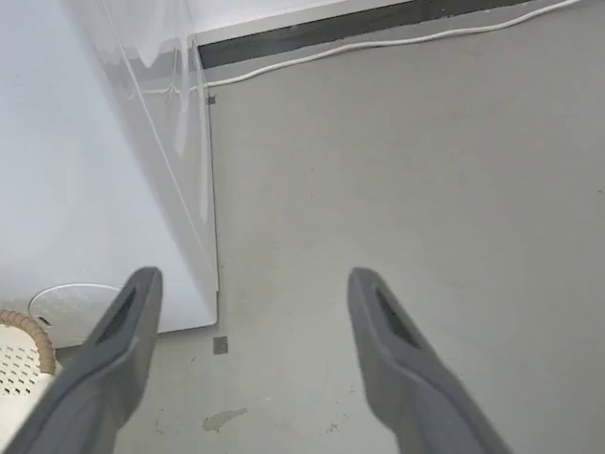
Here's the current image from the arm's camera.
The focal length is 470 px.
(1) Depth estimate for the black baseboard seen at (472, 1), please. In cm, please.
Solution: 82.6 cm
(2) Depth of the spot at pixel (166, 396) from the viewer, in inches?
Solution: 18.3 in
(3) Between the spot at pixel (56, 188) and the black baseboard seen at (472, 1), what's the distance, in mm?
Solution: 770 mm
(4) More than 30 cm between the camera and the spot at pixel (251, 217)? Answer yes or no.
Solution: Yes
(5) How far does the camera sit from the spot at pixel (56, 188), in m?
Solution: 0.301 m
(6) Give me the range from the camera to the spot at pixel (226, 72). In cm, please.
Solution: 84.2 cm
